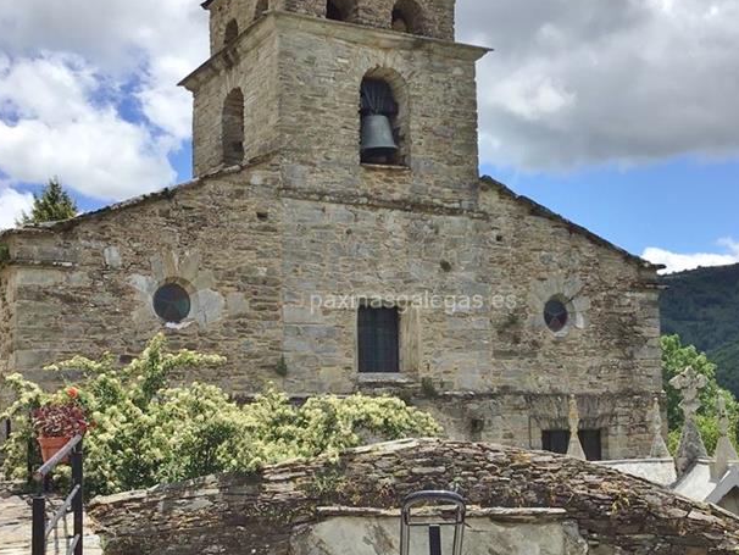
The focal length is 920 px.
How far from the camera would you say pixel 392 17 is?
16.8m

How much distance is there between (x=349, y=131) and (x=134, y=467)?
7.87 metres

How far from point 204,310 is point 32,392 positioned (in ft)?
14.0

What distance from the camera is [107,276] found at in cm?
1350

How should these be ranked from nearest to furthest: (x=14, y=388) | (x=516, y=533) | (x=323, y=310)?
1. (x=516, y=533)
2. (x=14, y=388)
3. (x=323, y=310)

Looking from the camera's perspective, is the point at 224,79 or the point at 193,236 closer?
the point at 193,236

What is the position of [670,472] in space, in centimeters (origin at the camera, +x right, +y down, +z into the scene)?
(498, 323, 1499)

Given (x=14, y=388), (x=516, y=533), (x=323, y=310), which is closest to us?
(x=516, y=533)

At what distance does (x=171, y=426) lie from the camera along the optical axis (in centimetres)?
974

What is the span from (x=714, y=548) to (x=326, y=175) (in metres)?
8.90

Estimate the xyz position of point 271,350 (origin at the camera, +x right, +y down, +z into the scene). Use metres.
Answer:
(-1.54, 1.16, 14.60)

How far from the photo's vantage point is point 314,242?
15119 mm

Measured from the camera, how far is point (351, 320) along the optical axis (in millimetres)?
15253

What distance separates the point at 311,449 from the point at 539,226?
8.86 meters

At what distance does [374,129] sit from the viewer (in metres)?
16.0

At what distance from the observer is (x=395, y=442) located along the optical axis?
29.5 feet

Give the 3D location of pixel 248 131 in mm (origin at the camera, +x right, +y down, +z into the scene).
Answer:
(-2080, -2518, 16064)

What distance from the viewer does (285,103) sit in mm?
15097

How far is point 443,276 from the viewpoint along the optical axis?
1609 cm

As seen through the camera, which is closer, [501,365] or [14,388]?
[14,388]

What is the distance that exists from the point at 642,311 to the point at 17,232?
11.4 m

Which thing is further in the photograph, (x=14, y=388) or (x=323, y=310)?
(x=323, y=310)

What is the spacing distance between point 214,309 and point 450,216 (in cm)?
457
